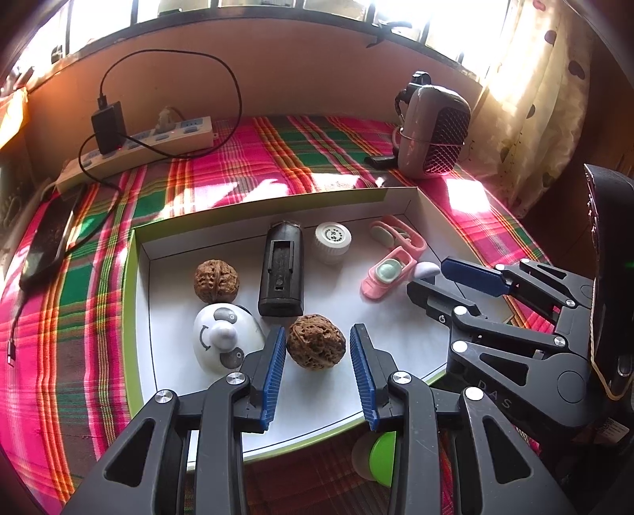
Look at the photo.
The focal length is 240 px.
depth from camera, the white round gadget at (333, 238) vs the dark walnut at (316, 344): farther
Vertical direction in the photo, the dark walnut at (316, 344) to the white round gadget at (333, 238): up.
